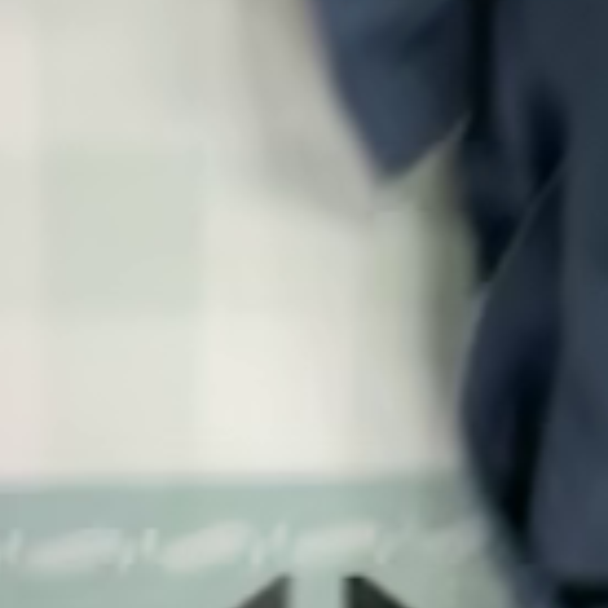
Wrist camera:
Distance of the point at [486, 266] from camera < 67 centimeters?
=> yes
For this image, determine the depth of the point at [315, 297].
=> The distance between the lens and the point at [315, 297] is 27.7 centimeters.
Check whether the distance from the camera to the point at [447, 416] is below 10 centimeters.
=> no
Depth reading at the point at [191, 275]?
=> Looking through the camera, the point at [191, 275] is about 27.1 centimeters away.
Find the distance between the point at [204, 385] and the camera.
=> The point at [204, 385] sits 27.7 centimeters from the camera.
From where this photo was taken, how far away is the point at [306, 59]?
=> Measured from the camera, the point at [306, 59] is 26.3 centimeters away.
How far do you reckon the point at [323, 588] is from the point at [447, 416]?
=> distance from the point at [323, 588] to the point at [447, 416] is roughly 6.3 centimeters
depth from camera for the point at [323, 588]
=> In this image, the depth of the point at [323, 588] is roughly 29.4 centimeters.
